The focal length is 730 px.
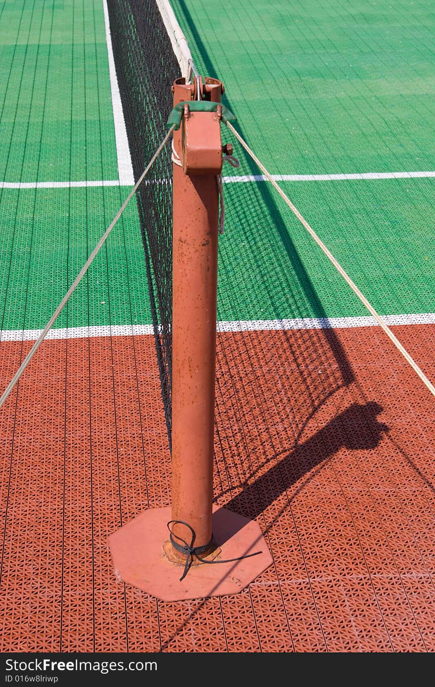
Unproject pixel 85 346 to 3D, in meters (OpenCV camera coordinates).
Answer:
(-1.10, 0.03, 6.04)

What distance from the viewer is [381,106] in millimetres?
10438

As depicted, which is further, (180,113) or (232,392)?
(232,392)

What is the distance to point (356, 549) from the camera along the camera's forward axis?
4375mm

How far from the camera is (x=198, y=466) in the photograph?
12.8 feet

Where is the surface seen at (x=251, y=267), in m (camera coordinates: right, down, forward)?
(0.34, -0.75, 7.20)

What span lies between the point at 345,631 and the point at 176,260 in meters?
2.18

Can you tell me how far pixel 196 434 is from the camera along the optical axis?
3.83m

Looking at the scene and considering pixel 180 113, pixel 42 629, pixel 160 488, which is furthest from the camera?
pixel 160 488

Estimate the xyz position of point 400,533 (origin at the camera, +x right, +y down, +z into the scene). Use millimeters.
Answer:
(1131, 1174, 4496)

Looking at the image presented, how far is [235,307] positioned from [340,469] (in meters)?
2.16

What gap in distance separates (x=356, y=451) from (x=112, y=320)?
2.51 m

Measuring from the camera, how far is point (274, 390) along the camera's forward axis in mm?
5613

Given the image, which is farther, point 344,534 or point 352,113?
point 352,113

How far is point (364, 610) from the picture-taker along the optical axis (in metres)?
4.02

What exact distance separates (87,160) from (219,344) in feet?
13.5

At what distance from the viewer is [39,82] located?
1121cm

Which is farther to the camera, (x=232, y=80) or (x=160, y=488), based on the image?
(x=232, y=80)

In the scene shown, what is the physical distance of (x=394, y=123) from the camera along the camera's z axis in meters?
10.0

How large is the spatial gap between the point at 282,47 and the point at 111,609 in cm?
1069

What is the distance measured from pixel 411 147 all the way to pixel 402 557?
654 cm

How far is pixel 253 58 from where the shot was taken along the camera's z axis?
1193 cm

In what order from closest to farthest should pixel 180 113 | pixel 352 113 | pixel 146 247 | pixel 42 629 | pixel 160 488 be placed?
pixel 180 113, pixel 42 629, pixel 160 488, pixel 146 247, pixel 352 113
